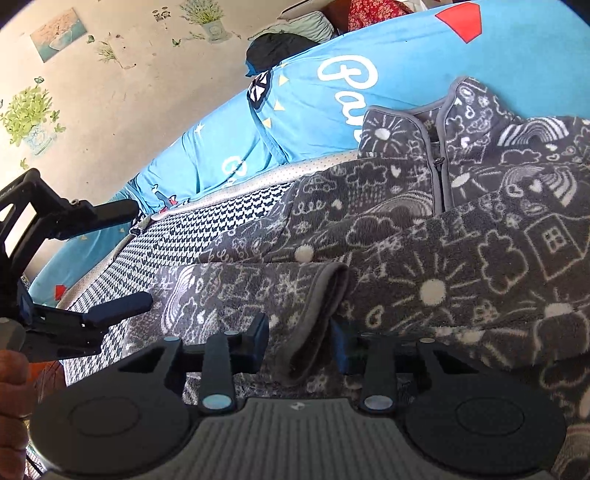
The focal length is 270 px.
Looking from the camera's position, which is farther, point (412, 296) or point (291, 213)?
point (291, 213)

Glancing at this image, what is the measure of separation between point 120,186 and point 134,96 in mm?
505

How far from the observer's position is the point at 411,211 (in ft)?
0.632

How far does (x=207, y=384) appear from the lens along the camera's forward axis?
2.49 inches

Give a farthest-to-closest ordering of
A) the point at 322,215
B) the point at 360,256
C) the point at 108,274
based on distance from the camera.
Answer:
the point at 108,274, the point at 322,215, the point at 360,256

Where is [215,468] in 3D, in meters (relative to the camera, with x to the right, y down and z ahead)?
(-0.014, 0.038, 0.037)

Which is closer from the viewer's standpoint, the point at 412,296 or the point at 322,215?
the point at 412,296

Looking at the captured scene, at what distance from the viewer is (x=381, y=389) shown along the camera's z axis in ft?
0.200

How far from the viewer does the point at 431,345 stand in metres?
0.080

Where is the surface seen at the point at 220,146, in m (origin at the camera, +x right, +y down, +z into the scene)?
(-0.153, -0.221, 0.508)

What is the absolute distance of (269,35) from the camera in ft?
3.642

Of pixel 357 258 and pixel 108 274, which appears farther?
pixel 108 274

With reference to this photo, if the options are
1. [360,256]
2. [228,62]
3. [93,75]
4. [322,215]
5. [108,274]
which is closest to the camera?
[360,256]

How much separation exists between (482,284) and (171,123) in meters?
1.561

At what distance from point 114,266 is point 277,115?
0.621m

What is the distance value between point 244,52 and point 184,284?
177.8 cm

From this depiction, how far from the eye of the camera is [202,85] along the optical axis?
1302mm

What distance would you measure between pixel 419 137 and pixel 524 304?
196 mm

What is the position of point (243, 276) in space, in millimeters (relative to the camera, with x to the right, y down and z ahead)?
(-42, 16, 214)

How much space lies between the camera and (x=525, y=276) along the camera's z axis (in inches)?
3.86

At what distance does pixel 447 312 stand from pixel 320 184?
0.181 metres

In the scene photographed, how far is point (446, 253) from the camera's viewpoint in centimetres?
14.2

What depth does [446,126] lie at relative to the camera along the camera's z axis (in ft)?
0.711
